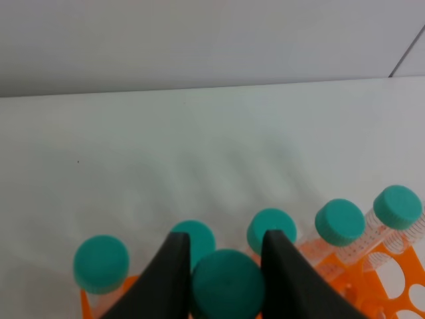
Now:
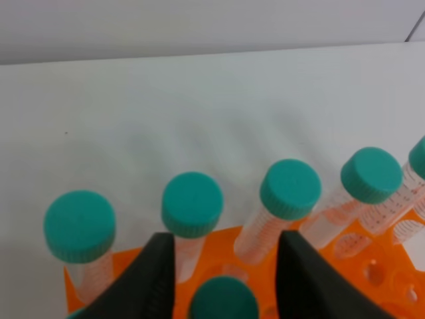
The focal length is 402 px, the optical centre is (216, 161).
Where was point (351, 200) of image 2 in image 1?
[324, 241]
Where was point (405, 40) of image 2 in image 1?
[389, 76]
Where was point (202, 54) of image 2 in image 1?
[202, 89]
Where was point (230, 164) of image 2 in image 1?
[225, 193]
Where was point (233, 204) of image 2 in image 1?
[227, 231]
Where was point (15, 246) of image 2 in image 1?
[35, 267]
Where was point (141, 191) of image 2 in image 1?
[145, 217]
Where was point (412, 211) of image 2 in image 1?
[381, 244]
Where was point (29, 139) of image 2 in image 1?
[47, 169]
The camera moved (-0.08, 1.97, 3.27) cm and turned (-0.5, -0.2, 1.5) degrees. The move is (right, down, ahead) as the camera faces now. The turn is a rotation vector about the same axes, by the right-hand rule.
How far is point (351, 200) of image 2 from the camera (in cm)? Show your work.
In image 1: (324, 241)
Lens distortion: small
With the camera's turn undone = (324, 241) rotated by (0.5, 0.2, -1.5) degrees = (327, 235)
Disparity in y = 235 - 200 = 35 px
Pixels from centre = 235 - 161 = 74 px
Depth = (focal length * move down - pixels from centre * move ahead) / disparity = (402 * 1.97 - 74 * 3.27) / 35 = (791.94 - 241.98) / 35 = 549.96 / 35 = 15.7 cm
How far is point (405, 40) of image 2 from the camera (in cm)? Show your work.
In image 1: (389, 76)
Lens distortion: small
With the camera's turn undone = (389, 76) rotated by (0.5, 0.2, -1.5) degrees = (389, 68)
Disparity in y = 68 - 40 = 28 px
Pixels from centre = 68 - 161 = -93 px
Depth = (focal length * move down - pixels from centre * move ahead) / disparity = (402 * 1.97 - (-93) * 3.27) / 28 = (791.94 - (-304.11)) / 28 = 1096.05 / 28 = 39.1 cm
